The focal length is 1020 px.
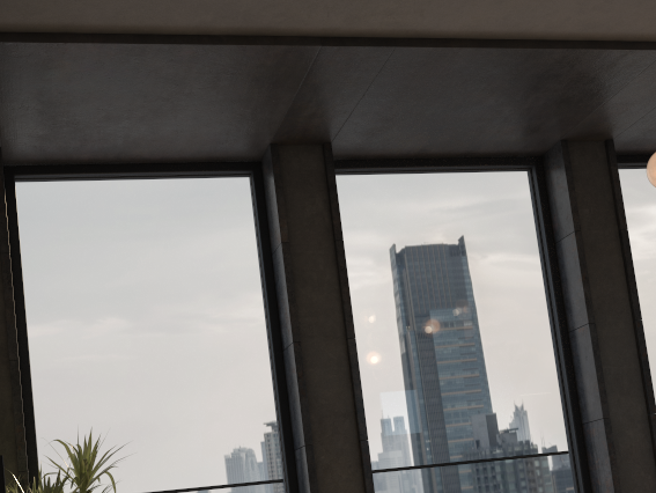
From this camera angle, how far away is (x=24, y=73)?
5011mm

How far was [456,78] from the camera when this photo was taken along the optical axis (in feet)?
18.7

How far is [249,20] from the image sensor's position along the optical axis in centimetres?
492

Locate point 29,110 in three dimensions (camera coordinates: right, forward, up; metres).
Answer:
(-1.53, 5.38, 0.69)

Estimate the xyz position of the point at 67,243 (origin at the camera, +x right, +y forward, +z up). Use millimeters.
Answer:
(-1518, 5999, 16)

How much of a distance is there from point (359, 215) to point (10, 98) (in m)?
2.28

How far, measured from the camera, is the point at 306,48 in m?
5.14

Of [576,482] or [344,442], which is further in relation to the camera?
[576,482]

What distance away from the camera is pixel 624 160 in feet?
23.5

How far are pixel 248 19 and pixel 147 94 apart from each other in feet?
2.55

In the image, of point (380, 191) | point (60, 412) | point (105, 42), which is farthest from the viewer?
point (380, 191)

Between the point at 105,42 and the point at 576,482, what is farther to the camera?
the point at 576,482

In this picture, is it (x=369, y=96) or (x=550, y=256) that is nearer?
(x=369, y=96)

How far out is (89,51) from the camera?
4.89 meters

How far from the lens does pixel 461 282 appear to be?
21.7ft

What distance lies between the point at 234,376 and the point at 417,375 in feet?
3.80

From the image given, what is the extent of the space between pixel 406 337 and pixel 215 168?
61.6 inches

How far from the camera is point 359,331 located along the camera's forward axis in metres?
6.32

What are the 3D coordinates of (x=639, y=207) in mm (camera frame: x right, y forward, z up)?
(2111, 7143, 249)

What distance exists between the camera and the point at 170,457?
5.77 m

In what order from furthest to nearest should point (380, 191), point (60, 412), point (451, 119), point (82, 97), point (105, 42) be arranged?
point (380, 191), point (451, 119), point (60, 412), point (82, 97), point (105, 42)

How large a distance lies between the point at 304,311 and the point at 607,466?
2.11 m

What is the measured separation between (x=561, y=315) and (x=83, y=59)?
343 centimetres
